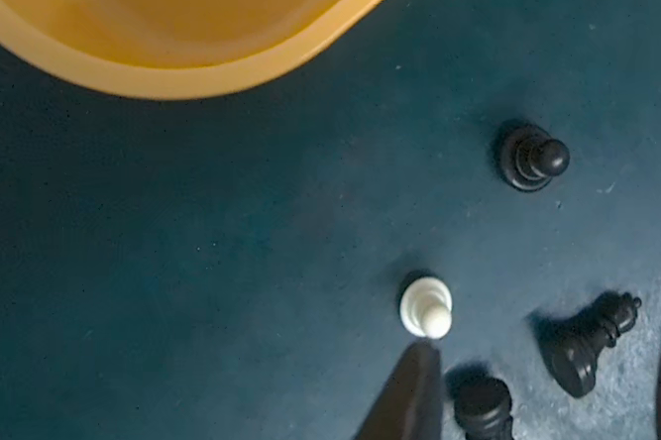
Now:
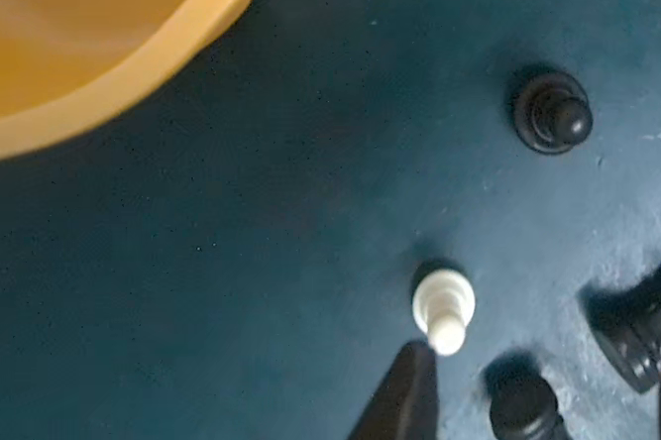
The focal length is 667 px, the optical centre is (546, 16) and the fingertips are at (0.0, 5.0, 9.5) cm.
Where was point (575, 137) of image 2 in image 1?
[554, 172]
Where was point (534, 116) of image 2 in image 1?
[519, 156]
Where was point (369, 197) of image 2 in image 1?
[375, 210]
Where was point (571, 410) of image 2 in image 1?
[517, 415]
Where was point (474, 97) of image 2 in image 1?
[468, 139]
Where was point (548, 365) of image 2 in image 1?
[502, 373]
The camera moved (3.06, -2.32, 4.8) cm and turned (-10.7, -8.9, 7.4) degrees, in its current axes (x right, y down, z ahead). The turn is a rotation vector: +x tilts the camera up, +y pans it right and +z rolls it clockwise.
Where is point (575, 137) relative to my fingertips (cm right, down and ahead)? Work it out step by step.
Same point in image 1: (554, 172)
Lens distortion: small
Corrected for the turn = (554, 172) rotated by (10.7, 8.9, -7.4) degrees = (669, 37)
Disparity in y = 37 - 137 = -100 px
Pixels from centre = 37 - 16 = 21 px
Depth = (focal length * move down - pixels from centre * move ahead) / disparity = (667 * (-2.32) - 21 * 4.8) / (-100) = (-1547.44 - 100.8) / (-100) = -1648.24 / (-100) = 16.5 cm
Right of the camera: about 0.7 cm
Down from the camera: about 2.8 cm
Offset = (right, down, depth) - fingertips = (0.7, 2.8, 16.5) - (0.0, 5.0, 9.5) = (0.7, -2.2, 7.0) cm
Would closing now pinch that exact spot? no
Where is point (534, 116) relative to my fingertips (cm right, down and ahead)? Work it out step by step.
Same point in image 1: (519, 156)
Lens distortion: small
Corrected for the turn = (519, 156) rotated by (10.7, 8.9, -7.4) degrees = (633, 26)
Disparity in x = 633 - 534 = 99 px
Pixels from centre = 633 - 546 = 87 px
Depth = (focal length * move right - pixels from centre * move ahead) / disparity = (667 * 3.06 - 87 * 4.8) / 99 = (2041.02 - 417.6) / 99 = 1623.42 / 99 = 16.4 cm
Right of the camera: about -0.3 cm
Down from the camera: about 2.3 cm
Offset = (right, down, depth) - fingertips = (-0.3, 2.3, 16.4) - (0.0, 5.0, 9.5) = (-0.3, -2.7, 6.9) cm
Would closing now pinch that exact spot? no
